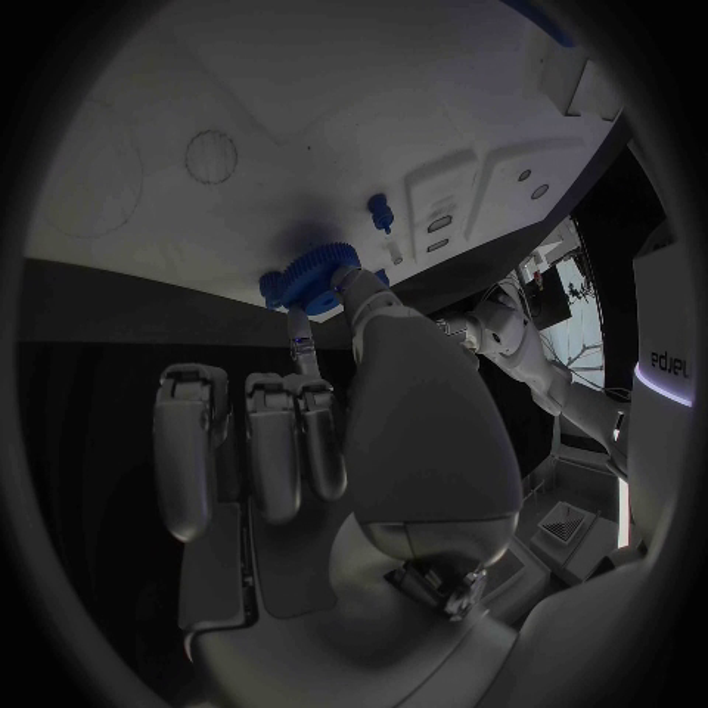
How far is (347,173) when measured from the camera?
0.096m

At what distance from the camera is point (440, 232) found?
0.548 feet

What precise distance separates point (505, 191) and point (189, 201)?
233mm

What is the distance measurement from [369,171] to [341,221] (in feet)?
0.129

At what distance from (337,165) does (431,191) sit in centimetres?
6.9

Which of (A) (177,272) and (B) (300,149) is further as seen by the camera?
(A) (177,272)

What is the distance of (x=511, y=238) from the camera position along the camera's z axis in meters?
0.236

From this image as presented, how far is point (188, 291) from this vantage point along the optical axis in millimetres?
127

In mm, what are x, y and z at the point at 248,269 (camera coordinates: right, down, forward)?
(-80, -53, 140)

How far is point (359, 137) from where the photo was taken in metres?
0.077

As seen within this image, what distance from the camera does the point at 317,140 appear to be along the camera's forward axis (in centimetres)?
7.3

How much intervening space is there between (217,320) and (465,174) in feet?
0.844

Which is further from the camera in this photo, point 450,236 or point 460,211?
point 450,236

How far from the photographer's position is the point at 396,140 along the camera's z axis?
0.269 feet

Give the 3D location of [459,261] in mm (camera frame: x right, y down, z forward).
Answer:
(177, -118, 278)

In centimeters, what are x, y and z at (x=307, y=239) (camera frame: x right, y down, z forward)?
(-3.1, -6.8, 13.8)

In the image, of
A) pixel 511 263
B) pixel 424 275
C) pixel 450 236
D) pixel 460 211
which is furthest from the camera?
pixel 511 263

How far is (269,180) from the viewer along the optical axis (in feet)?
0.271

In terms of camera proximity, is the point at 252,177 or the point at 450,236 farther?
the point at 450,236

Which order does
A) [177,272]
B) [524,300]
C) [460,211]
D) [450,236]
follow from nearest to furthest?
[177,272] → [460,211] → [450,236] → [524,300]

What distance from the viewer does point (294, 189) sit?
9.4cm

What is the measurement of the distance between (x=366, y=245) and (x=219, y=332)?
7.75 inches

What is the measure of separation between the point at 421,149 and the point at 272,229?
4.00 inches
